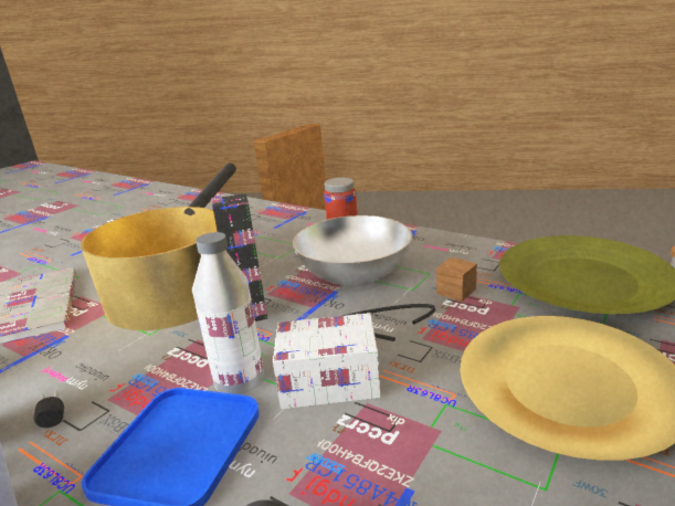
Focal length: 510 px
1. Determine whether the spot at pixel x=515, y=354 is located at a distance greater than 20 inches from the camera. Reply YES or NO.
YES
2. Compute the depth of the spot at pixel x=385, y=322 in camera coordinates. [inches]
28.1 inches
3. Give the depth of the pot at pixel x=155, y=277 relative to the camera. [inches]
28.2 inches
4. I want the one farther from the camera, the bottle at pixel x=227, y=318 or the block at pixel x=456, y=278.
the block
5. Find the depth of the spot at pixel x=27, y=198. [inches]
55.3 inches
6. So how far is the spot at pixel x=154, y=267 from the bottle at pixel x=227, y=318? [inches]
8.0 inches
